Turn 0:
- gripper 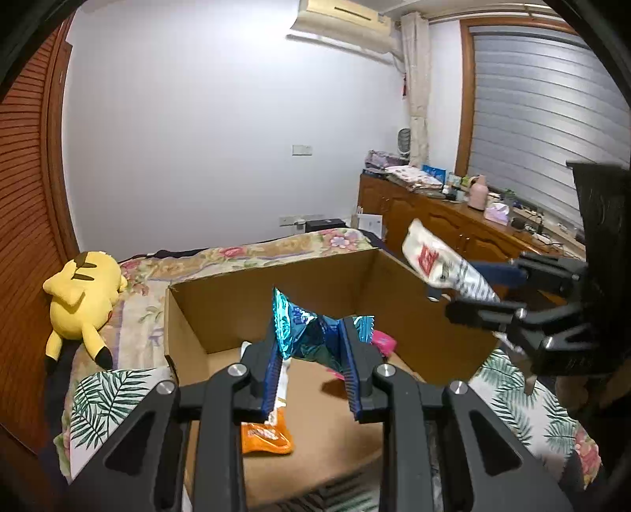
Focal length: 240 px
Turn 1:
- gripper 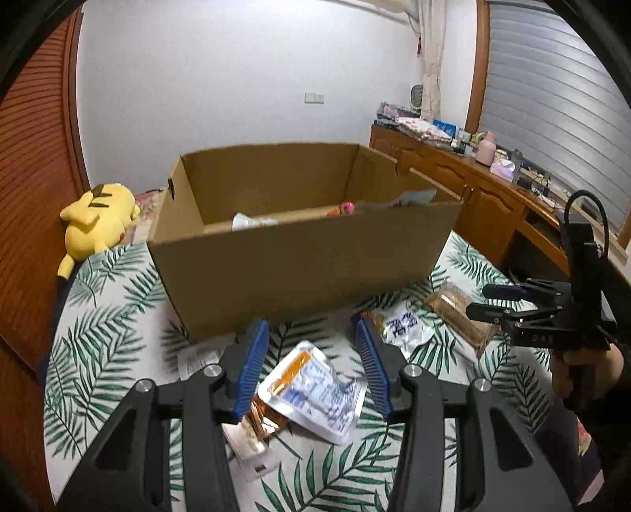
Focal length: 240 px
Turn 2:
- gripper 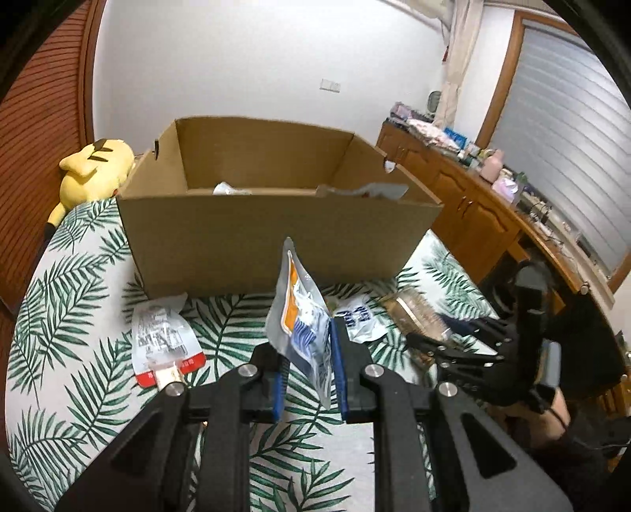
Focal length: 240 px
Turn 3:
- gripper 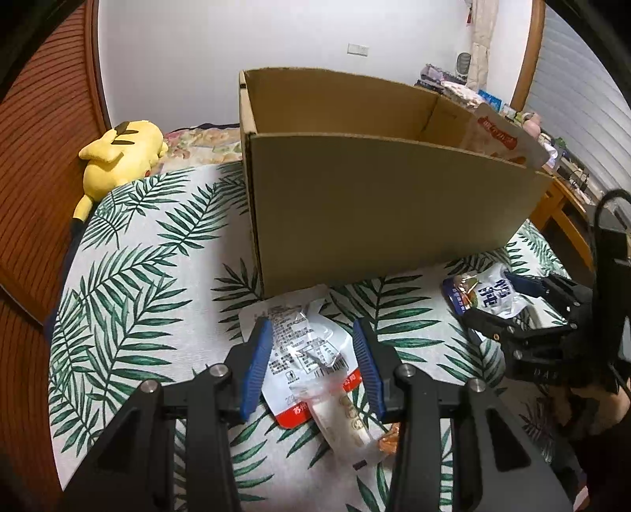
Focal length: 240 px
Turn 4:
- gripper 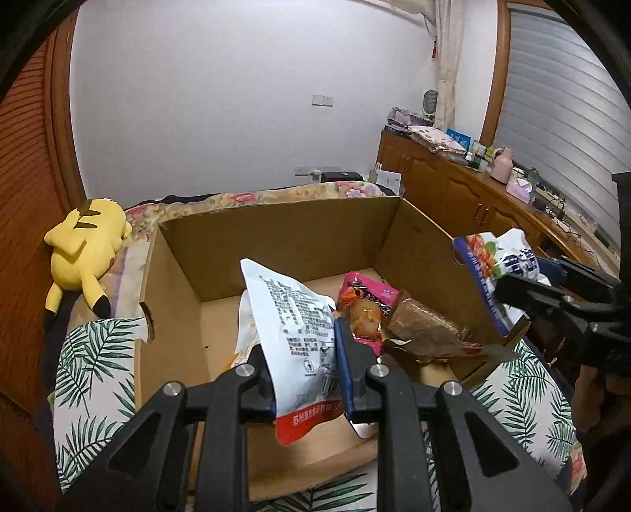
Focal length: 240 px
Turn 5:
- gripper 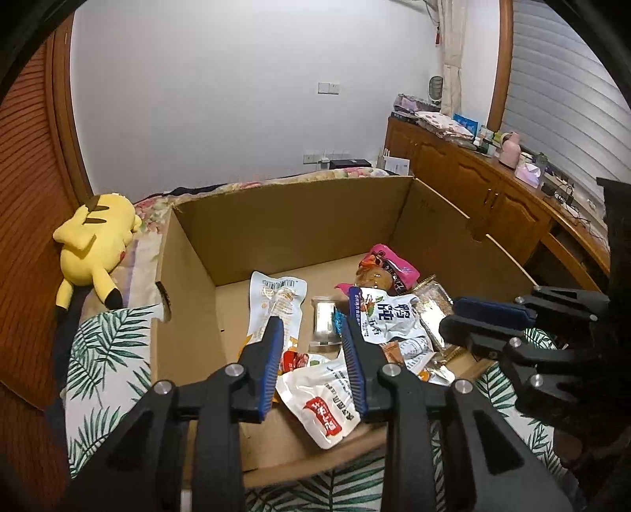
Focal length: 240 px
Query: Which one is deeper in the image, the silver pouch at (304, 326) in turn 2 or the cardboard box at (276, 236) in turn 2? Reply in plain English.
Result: It would be the cardboard box.
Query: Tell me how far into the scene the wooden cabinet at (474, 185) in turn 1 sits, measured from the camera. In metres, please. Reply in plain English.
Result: Its depth is about 1.19 m.
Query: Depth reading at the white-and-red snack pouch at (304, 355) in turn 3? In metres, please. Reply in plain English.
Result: 0.14 m or so.
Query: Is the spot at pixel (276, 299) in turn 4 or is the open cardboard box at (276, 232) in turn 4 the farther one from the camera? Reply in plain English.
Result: I think the open cardboard box at (276, 232) in turn 4.
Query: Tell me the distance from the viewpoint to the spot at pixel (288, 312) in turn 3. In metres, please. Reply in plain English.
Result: The camera is 0.15 m from the spot at pixel (288, 312) in turn 3.
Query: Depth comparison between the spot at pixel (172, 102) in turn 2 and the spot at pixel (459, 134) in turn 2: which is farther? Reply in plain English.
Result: The spot at pixel (459, 134) in turn 2 is more distant.
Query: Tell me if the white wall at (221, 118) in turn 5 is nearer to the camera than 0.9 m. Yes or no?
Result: no
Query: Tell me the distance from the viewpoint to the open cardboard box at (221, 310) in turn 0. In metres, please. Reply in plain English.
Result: Close to 0.29 m.
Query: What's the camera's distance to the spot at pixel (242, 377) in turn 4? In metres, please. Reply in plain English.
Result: Roughly 0.07 m.
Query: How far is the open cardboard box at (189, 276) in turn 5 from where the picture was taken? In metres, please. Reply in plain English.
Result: Close to 0.21 m.
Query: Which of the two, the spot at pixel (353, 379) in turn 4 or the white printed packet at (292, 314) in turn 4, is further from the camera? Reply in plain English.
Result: The more distant is the white printed packet at (292, 314) in turn 4.
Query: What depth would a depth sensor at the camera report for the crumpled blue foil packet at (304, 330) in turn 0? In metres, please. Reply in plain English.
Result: Somewhere near 0.12 m.
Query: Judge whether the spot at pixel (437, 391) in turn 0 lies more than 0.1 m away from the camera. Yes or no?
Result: no
